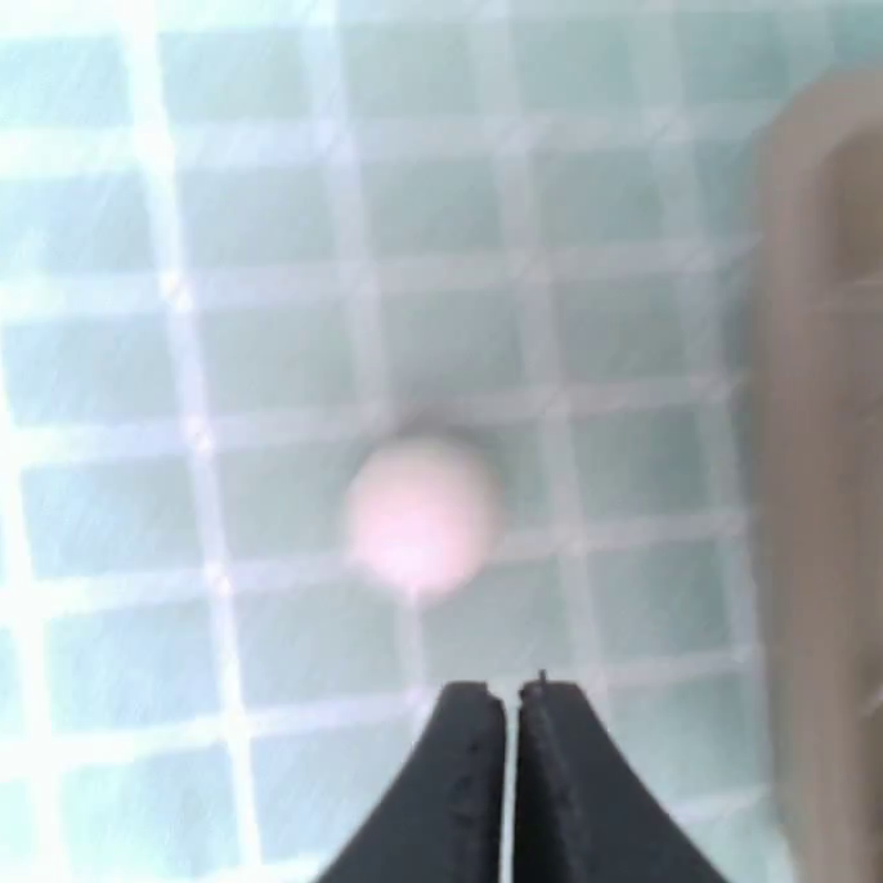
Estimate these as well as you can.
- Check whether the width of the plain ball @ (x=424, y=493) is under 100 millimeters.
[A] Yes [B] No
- A
